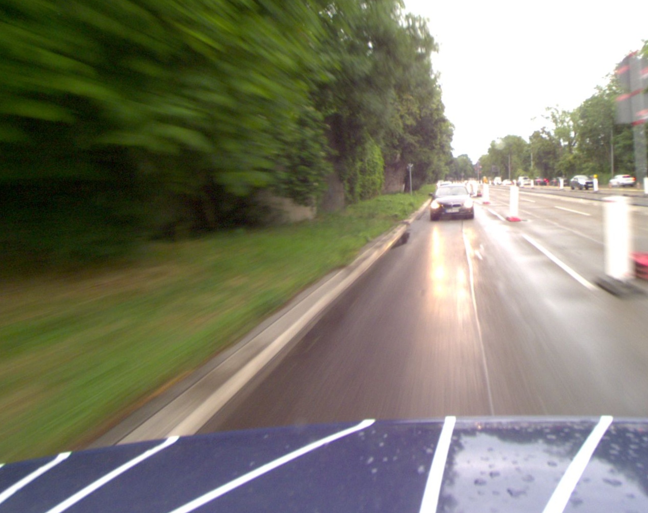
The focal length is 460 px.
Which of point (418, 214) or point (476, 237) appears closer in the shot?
point (476, 237)

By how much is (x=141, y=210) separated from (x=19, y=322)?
194 centimetres

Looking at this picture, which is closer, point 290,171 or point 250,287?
point 250,287

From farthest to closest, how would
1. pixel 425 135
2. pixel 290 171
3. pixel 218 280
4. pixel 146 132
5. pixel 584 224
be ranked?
1. pixel 425 135
2. pixel 584 224
3. pixel 290 171
4. pixel 218 280
5. pixel 146 132

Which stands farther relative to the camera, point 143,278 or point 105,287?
point 143,278

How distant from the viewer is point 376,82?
1607 cm

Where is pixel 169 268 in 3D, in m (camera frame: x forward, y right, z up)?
(8.17, -2.22, -0.12)

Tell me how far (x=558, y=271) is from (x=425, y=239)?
5.67 metres

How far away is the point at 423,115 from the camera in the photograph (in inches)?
1555

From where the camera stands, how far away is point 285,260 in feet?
27.7

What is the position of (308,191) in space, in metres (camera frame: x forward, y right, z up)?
(12.58, -0.30, 1.72)

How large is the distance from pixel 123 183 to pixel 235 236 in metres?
6.95

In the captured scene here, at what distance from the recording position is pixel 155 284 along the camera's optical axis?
703 centimetres

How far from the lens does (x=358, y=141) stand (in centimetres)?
1891

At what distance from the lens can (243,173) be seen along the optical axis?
19.2ft

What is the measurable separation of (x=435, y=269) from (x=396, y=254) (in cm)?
216

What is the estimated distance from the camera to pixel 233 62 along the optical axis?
513 cm

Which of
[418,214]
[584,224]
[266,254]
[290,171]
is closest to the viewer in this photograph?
[266,254]

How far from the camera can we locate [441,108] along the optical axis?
4122cm

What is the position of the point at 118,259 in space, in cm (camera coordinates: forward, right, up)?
(668, -238, 3)

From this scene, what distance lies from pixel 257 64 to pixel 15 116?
1851 millimetres

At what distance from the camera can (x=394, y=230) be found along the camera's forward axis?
14.9 m

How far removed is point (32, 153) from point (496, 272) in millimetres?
6617
